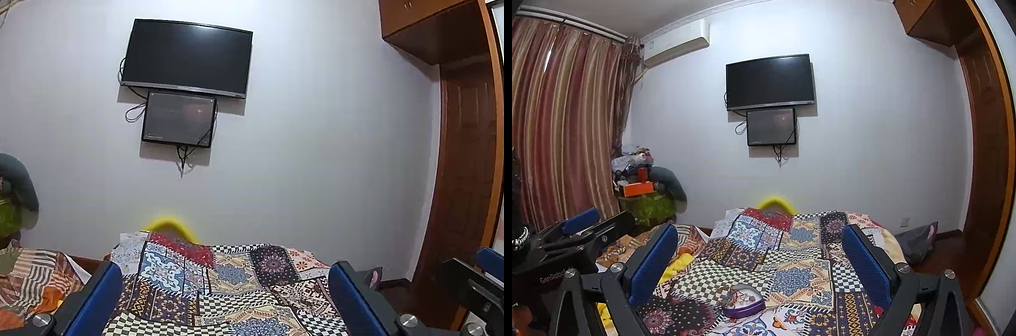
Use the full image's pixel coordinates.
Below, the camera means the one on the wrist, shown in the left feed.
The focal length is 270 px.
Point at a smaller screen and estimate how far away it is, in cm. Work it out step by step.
Location: (178, 119)
Opposite edges: (143, 116), (214, 125)
Size in the image = sqrt((214 - 143)**2 + (125 - 116)**2) = 72 px
True size ~ 40.2 cm
Distance from the camera = focal length * true size / size in the image = 270 * 40.2 / 72 = 150.8 cm
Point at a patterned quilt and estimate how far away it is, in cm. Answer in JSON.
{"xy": [268, 327], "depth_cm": 51.8}
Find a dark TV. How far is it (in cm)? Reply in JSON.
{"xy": [187, 58], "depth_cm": 139.4}
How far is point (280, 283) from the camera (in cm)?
84.1
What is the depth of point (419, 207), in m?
1.86
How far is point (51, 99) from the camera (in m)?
1.36
